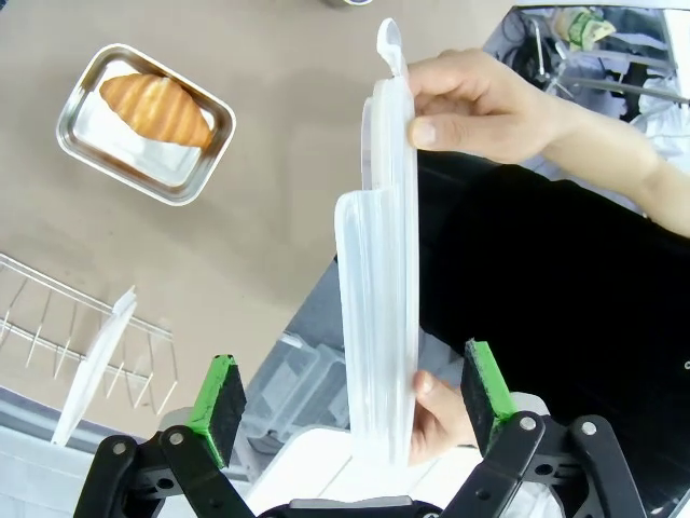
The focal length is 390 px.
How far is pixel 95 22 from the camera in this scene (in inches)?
12.39

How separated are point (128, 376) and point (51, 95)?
15.64 inches

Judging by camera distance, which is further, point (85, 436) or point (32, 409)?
point (85, 436)

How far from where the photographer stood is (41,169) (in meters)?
0.350

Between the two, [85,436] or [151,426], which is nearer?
[151,426]

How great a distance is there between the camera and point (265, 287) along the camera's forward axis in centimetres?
56.8

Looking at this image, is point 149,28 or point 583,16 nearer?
point 149,28

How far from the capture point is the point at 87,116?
1.175ft

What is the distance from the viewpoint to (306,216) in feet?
1.826

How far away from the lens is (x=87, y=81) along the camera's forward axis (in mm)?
338

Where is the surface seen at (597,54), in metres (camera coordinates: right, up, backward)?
(1.634, 1.376, -1.891)

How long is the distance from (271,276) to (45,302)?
327 millimetres

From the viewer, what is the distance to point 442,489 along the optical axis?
1254mm

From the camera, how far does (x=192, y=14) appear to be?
1.212ft

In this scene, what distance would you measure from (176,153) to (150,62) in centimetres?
12.6

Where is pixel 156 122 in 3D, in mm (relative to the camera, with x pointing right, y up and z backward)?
(-202, 155, -369)

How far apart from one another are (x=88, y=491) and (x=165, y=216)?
0.441 metres
